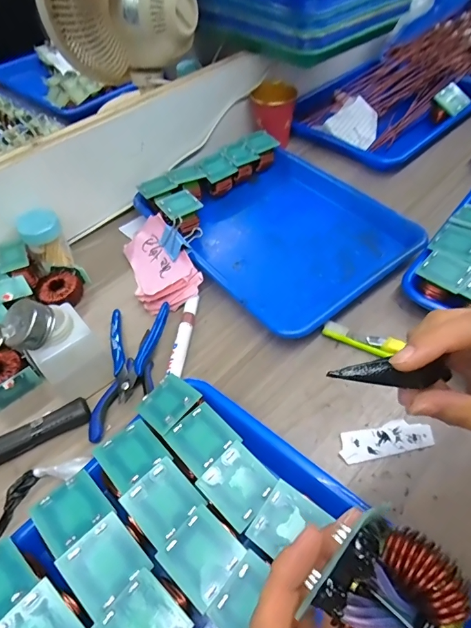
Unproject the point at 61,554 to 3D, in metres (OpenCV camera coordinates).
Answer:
(-0.113, 0.157, 0.258)

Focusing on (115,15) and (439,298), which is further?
(115,15)

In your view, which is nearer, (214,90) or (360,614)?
(360,614)

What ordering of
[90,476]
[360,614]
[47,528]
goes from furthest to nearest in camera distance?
1. [90,476]
2. [47,528]
3. [360,614]

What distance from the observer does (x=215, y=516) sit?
0.28m

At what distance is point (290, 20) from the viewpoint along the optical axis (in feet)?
1.74

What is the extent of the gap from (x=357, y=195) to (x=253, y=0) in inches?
12.30

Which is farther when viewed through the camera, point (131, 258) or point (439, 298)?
point (131, 258)

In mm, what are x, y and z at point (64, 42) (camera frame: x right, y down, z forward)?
(-246, -389, 567)

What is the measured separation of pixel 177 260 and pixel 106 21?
1.246 feet

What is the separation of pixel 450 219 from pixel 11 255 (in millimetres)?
516

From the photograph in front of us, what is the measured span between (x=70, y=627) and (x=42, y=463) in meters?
0.14

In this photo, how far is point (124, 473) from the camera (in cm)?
29.5

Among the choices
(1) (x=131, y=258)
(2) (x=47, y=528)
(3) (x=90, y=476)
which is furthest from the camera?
(1) (x=131, y=258)

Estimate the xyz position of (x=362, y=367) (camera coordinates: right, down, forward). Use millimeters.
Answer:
(60, 25, 186)

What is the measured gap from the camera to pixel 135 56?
0.59 meters

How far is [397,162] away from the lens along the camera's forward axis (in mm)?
600

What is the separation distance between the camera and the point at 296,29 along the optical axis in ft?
1.75

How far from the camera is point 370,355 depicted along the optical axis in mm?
409

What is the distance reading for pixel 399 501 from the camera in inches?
12.75

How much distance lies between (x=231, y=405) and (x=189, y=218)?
0.27 metres

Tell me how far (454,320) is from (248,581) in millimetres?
203

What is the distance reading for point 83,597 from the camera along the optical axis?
25.1 centimetres
